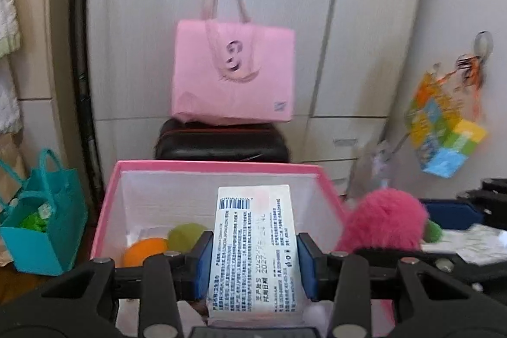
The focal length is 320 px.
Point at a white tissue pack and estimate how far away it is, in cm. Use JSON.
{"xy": [254, 286], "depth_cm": 11.6}
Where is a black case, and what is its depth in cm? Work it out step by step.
Pixel: (192, 140)
Opposite edges: (158, 138), (285, 144)
Size in pixels = √((285 - 158)² + (144 - 138)²) = 127 px
Physical size ≈ 34.0 cm
Distance = focal length × physical size / size in pixels = 320 × 34.0 / 127 = 85.7 cm
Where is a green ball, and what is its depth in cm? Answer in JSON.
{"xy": [183, 237], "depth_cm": 30.8}
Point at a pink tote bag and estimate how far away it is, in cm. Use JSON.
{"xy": [233, 70], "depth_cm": 79.7}
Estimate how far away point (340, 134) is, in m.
1.16
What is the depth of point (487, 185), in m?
0.16
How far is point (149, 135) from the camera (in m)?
0.96
